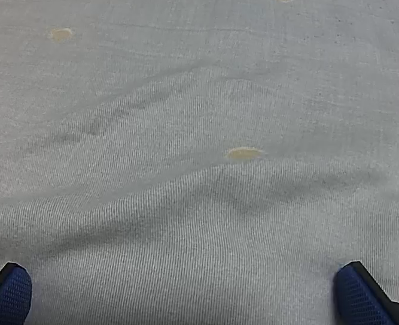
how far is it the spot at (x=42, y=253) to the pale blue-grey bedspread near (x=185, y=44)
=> 4.0 in
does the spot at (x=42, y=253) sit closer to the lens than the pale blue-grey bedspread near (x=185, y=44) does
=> Yes
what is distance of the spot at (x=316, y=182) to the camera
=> 4.5 in
